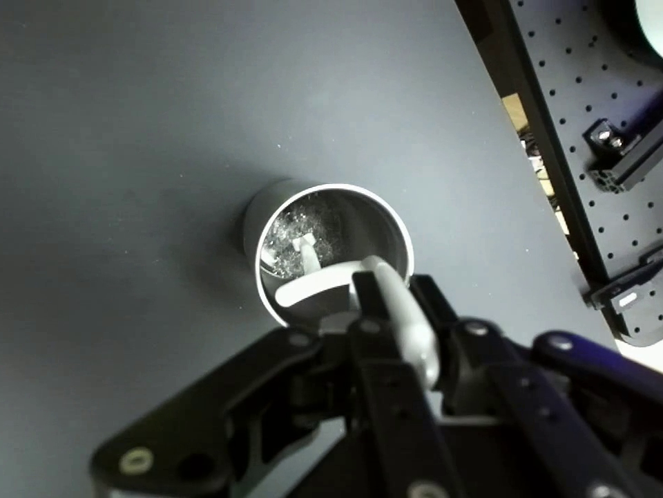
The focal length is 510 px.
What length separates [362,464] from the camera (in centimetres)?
8.5

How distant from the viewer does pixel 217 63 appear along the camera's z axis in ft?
1.50

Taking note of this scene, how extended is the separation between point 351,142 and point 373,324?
0.38 meters

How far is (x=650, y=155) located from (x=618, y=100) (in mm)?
65

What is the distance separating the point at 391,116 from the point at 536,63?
6.02 inches

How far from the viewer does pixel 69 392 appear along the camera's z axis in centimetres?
47.4

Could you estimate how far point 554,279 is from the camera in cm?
54.5

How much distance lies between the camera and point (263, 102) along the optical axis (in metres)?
0.47

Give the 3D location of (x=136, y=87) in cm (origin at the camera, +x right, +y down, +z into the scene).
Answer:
(-17.6, -14.6, 44.9)

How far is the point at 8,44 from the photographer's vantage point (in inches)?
16.78

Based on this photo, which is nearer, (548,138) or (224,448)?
(224,448)

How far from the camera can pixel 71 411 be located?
1.566ft

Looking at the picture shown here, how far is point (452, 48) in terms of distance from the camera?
49.4cm

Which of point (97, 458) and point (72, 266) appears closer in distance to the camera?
point (97, 458)

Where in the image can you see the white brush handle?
(318, 283)

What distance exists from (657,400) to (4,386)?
0.53 meters

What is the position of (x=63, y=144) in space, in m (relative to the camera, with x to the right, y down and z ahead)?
(-0.242, -0.094, 0.444)

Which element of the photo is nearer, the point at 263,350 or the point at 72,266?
the point at 263,350
